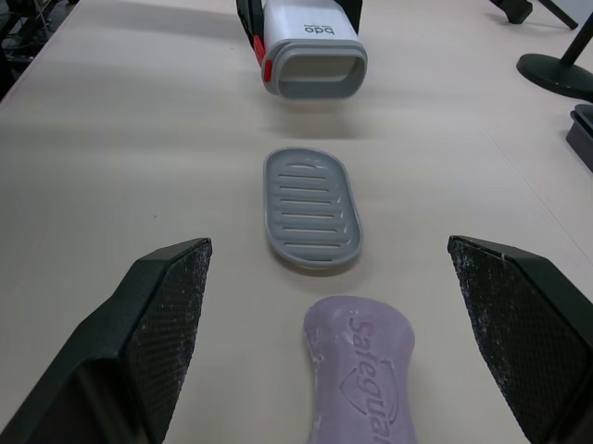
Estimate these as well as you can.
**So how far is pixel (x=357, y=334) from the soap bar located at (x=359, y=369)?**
1.5 centimeters

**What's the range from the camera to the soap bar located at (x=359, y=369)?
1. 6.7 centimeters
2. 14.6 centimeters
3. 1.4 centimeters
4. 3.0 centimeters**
2. 14.6 centimeters

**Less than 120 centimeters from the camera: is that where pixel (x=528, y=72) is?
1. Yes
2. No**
1. Yes

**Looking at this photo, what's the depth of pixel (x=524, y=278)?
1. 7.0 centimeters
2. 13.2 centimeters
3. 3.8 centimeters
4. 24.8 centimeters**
1. 7.0 centimeters

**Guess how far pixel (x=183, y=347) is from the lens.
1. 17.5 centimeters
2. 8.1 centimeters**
2. 8.1 centimeters

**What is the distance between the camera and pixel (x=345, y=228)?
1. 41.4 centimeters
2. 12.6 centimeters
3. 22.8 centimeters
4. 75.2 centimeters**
3. 22.8 centimeters

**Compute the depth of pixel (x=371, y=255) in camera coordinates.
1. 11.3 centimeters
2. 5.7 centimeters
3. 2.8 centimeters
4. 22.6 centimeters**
4. 22.6 centimeters

